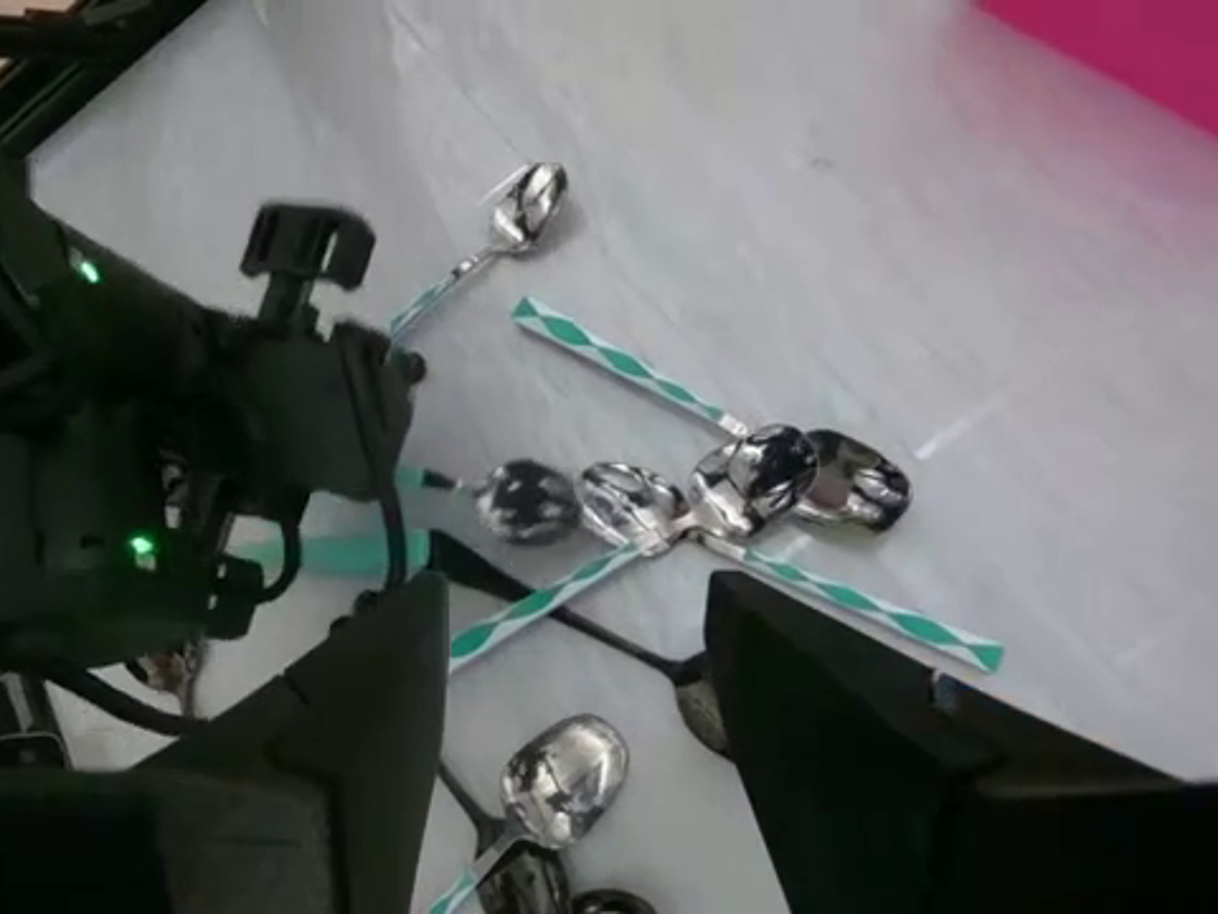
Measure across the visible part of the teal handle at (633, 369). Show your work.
Real size ≈ 12.9 cm
Edges: (515, 307), (746, 429)
Size in pixels = √((746 − 515)² + (429 − 307)²) = 261 px
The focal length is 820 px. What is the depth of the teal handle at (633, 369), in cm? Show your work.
Distance from the camera = focal length × real size ÷ size in pixels = 820 × 12.9 ÷ 261 = 40.5 cm
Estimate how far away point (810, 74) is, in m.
0.405
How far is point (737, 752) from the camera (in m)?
0.096
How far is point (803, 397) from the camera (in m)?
0.362
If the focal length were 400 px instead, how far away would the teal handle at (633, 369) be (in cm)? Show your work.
Distance from the camera = focal length × real size ÷ size in pixels = 400 × 12.9 ÷ 261 = 19.8 cm
